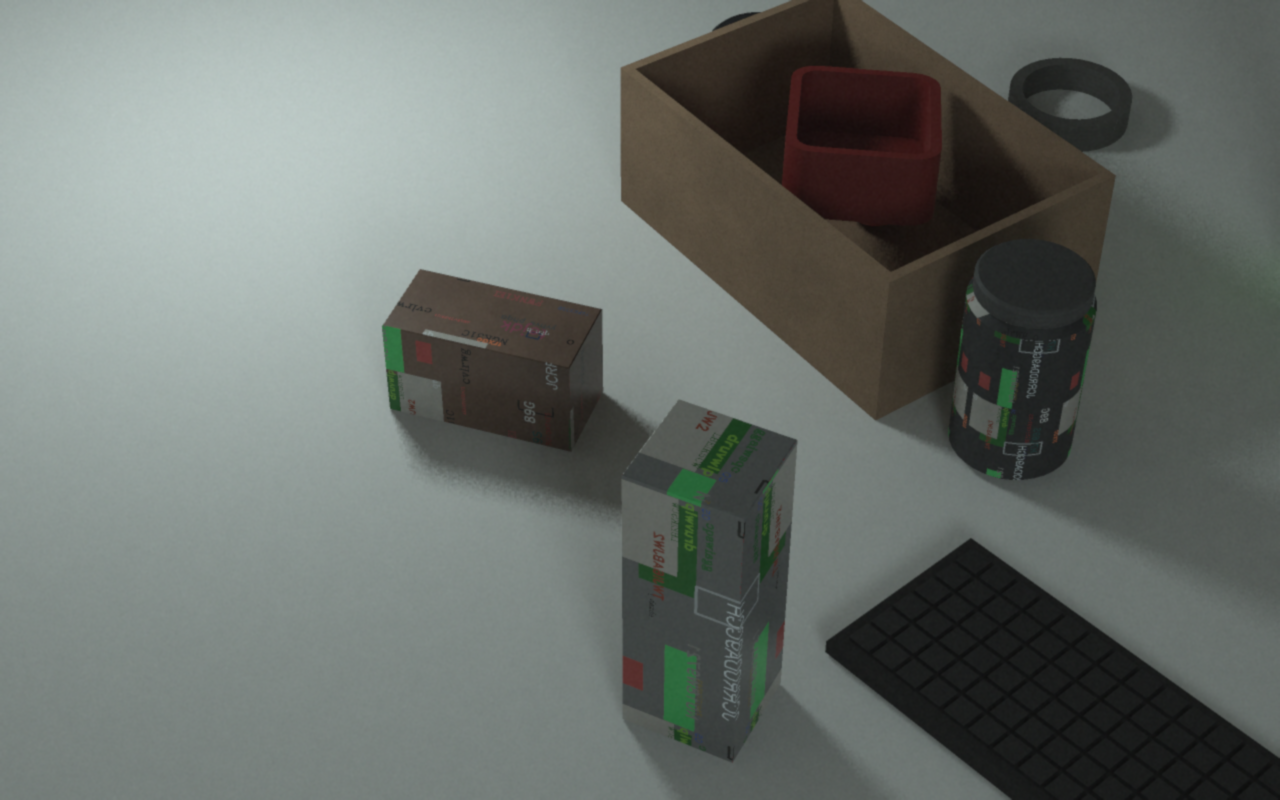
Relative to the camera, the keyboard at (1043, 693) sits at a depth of 1.29 meters.
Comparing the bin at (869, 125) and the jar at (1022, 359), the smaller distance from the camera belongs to the jar.
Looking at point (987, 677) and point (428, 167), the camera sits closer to point (987, 677).
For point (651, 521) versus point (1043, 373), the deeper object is point (1043, 373).
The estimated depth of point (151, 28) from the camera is 1.84 meters.
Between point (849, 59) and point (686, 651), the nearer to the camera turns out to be point (686, 651).
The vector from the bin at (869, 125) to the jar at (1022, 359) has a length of 0.31 meters.
